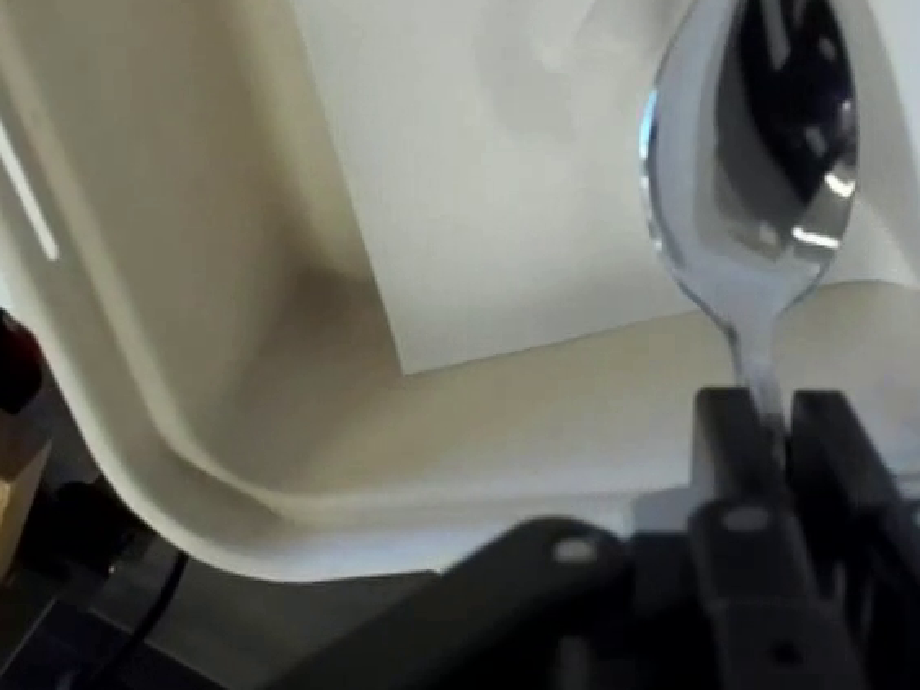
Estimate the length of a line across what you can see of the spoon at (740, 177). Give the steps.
True size ~ 3.2 cm
Edges: (641, 164), (853, 192)
Apparent size = sqrt((853 - 641)**2 + (192 - 164)**2) = 214 px
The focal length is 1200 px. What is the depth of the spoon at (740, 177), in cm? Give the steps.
Distance = focal length * true size / apparent size = 1200 * 3.2 / 214 = 17.9 cm
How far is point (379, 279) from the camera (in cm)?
22.5
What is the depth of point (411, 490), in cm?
20.4
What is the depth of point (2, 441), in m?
0.406
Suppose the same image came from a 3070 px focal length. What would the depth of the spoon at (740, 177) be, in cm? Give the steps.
Distance = focal length * true size / apparent size = 3070 * 3.2 / 214 = 45.9 cm
